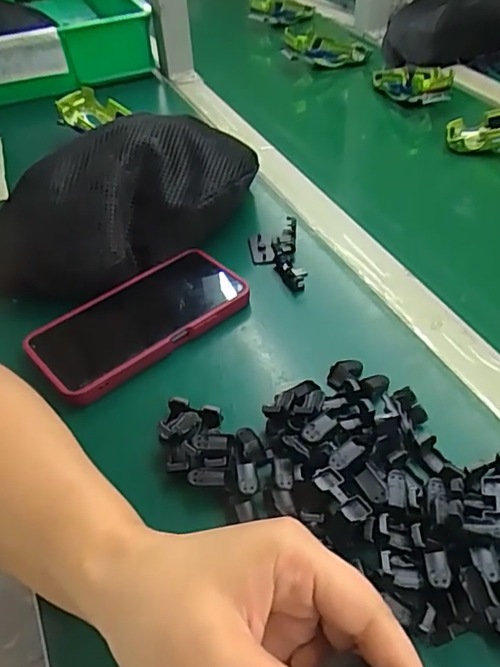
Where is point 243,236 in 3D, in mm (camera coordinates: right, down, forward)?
(-6, -87, 496)

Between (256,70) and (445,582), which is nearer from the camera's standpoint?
(445,582)

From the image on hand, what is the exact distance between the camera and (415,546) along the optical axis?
0.287m

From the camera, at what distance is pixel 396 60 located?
77.4 cm

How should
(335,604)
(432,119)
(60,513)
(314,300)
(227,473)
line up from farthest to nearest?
(432,119) > (314,300) > (227,473) > (60,513) > (335,604)

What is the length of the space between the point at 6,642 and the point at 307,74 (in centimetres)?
106.3

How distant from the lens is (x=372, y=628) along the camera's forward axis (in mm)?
186

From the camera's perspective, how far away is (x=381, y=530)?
28.5cm

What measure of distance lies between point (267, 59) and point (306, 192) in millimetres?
501

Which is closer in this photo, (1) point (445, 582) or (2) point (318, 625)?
(2) point (318, 625)

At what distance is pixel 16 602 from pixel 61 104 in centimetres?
88.0

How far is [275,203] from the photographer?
54.2cm

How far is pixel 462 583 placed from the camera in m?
0.263

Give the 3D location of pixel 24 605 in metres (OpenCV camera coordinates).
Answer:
(-0.423, 0.511, 1.014)

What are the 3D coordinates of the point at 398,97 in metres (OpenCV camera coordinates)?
(0.188, -0.298, 0.705)

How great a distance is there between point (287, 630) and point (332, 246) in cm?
35.7

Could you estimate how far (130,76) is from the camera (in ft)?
2.553

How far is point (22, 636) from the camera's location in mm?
964

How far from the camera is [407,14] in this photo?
795mm

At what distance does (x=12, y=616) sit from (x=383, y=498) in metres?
0.962

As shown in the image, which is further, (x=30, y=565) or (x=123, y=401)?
(x=123, y=401)

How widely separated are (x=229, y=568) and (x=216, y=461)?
13.8 cm

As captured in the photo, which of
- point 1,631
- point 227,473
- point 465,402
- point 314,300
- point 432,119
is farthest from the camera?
point 1,631
